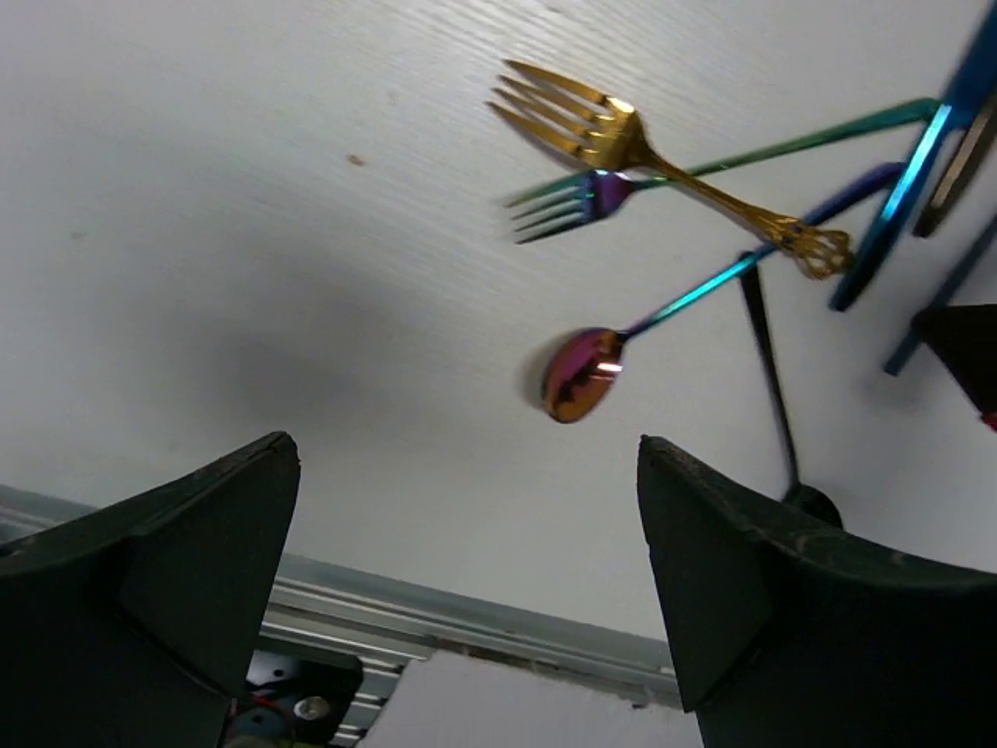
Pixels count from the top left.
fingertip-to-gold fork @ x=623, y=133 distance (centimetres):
17.8
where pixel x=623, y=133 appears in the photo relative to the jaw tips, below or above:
above
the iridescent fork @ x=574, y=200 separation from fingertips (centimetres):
16.7
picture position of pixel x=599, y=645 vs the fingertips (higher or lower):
lower
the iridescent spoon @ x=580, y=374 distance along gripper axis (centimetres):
10.6
